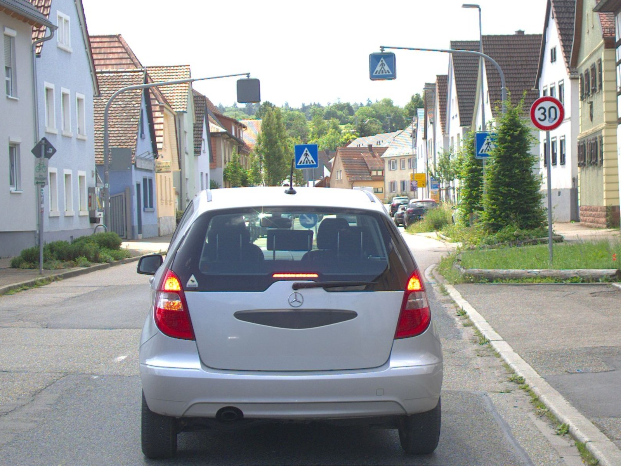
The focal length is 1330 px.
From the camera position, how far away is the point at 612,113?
4640 cm

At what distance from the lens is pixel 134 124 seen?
53.2 m

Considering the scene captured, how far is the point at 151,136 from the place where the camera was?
54647mm

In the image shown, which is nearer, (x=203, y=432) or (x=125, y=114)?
(x=203, y=432)

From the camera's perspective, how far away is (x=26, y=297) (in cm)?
2168

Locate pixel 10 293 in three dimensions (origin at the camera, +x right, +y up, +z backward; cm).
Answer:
(-507, -101, -2256)

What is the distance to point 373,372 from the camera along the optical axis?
24.1 ft

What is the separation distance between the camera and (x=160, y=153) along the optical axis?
5659 centimetres

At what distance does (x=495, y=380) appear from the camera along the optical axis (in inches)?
446

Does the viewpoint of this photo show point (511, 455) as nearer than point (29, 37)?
Yes

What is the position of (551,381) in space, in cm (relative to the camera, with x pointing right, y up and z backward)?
(198, -121, -1093)

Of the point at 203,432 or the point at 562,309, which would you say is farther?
the point at 562,309

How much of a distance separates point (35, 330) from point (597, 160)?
38024 mm

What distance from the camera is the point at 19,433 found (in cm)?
867

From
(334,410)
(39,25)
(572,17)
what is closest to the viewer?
(334,410)

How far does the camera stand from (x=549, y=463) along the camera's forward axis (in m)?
7.73

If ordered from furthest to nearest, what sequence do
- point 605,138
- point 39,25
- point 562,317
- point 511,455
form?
1. point 605,138
2. point 39,25
3. point 562,317
4. point 511,455

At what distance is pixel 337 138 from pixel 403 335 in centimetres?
3398

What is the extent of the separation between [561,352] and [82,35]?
32481 mm

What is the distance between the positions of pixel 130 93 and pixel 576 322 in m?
32.5

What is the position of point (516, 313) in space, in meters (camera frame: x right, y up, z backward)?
(2.66, -1.03, -17.16)

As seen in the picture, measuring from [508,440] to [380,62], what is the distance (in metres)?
33.5

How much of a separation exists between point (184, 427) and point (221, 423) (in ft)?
0.73
